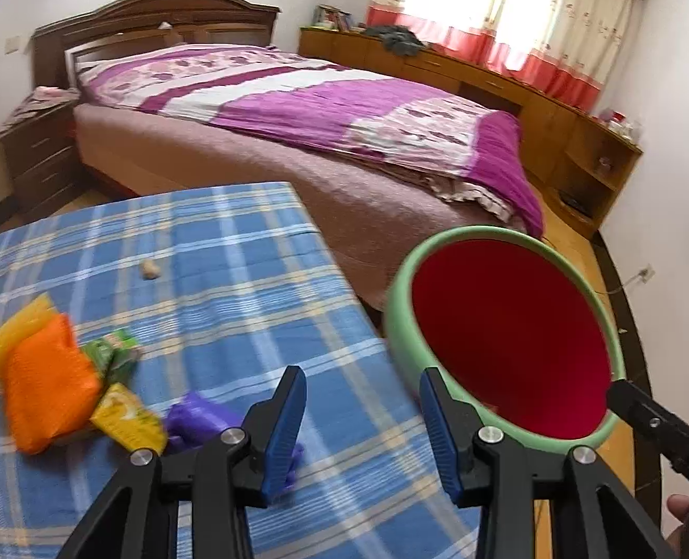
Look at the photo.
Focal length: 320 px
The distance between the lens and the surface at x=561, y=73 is 2.0 m.
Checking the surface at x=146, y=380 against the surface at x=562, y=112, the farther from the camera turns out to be the surface at x=562, y=112.
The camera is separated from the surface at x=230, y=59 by 1.5 m.
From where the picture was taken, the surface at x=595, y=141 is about 1.7 m away.
